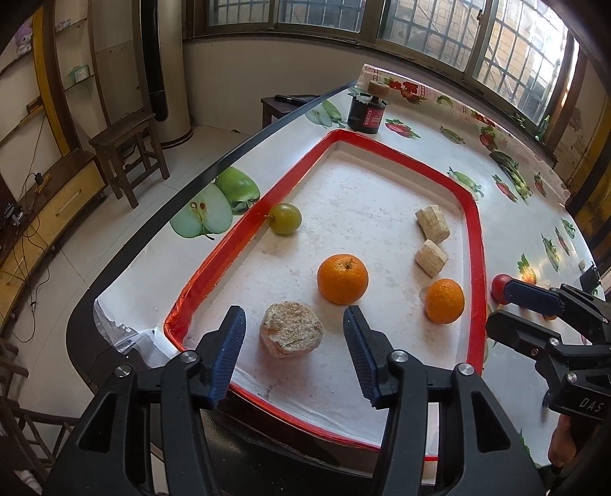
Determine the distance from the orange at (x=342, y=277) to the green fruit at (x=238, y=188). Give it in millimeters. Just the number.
132
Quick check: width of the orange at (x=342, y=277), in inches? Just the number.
1.4
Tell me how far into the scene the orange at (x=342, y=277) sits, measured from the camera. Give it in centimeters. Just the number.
14.9
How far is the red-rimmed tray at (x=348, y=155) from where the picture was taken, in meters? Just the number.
0.291
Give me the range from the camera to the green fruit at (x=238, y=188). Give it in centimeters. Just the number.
21.6
